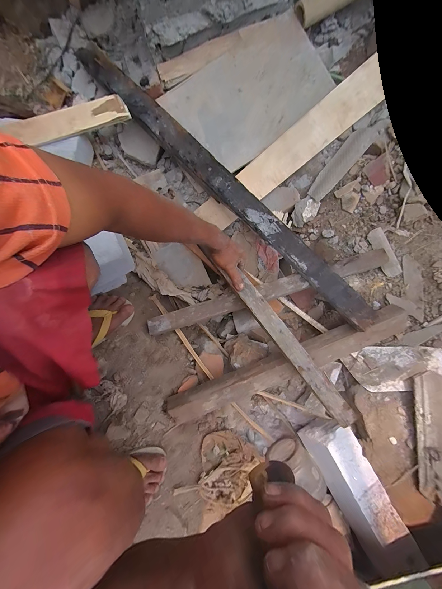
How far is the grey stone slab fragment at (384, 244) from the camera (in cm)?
56.8
